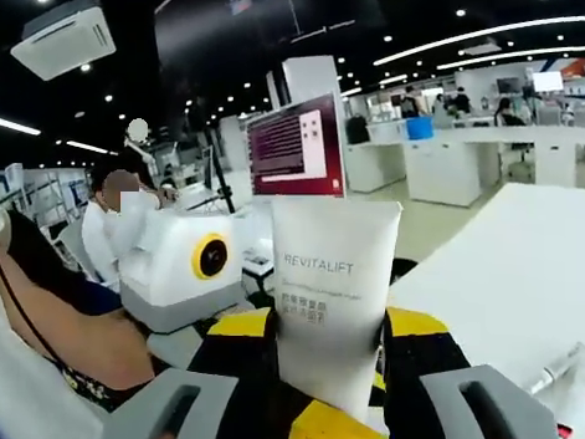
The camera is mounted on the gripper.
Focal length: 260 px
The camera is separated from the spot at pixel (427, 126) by 2587 mm.
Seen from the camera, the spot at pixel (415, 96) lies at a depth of 4121 mm.
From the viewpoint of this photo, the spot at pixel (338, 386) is 100 mm away.
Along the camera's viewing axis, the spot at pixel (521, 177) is 2355 mm out.
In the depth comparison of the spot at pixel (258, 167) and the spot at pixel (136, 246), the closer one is the spot at pixel (136, 246).
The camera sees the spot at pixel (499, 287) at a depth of 381 mm.
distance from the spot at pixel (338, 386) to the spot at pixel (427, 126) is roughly 3126 mm
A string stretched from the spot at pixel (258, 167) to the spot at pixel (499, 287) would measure 666 mm.
